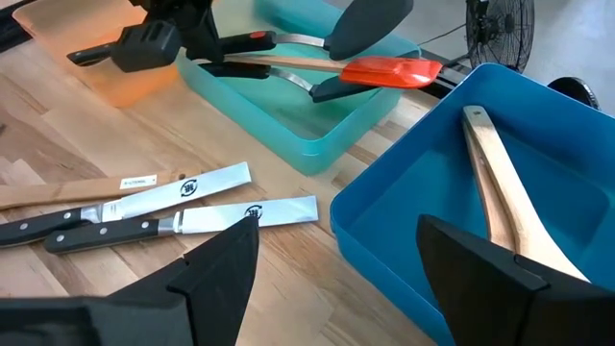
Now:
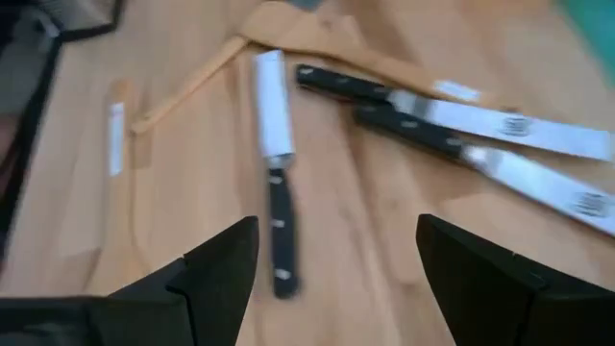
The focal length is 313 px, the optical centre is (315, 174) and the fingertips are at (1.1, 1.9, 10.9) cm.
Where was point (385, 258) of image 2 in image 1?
out of view
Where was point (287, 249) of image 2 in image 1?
out of view
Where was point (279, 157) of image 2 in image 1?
out of view
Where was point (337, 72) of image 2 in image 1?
[21, 219]
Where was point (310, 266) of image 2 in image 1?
out of view
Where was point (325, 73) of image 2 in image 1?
[6, 227]
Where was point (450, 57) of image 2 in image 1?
[126, 157]
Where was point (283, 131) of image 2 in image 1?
out of view
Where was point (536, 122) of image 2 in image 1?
[201, 177]
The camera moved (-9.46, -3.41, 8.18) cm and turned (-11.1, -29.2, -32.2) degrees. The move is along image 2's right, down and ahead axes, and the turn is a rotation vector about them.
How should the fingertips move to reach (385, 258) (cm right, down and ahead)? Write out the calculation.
Match in image 1: out of view, so can't triangulate
Depth by eye ≈ 22.1 cm
Right of the camera = (x - centre x) * depth / focal length = (385 - 315) * 22.1 / 313 = 4.9 cm
Down from the camera = (y - centre y) * depth / focal length = (258 - 174) * 22.1 / 313 = 5.9 cm
Offset = (right, down, depth) - fingertips = (4.9, 5.9, 22.1) - (1.1, 1.9, 10.9) = (3.8, 4.0, 11.2) cm
Would closing now pinch that exact spot? no
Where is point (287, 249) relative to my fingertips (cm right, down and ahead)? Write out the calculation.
Match in image 1: out of view, so can't triangulate
Depth by eye ≈ 21.9 cm
Right of the camera = (x - centre x) * depth / focal length = (287 - 315) * 21.9 / 313 = -2.0 cm
Down from the camera = (y - centre y) * depth / focal length = (249 - 174) * 21.9 / 313 = 5.2 cm
Offset = (right, down, depth) - fingertips = (-2.0, 5.2, 21.9) - (1.1, 1.9, 10.9) = (-3.1, 3.3, 11.0) cm
Would closing now pinch that exact spot? no
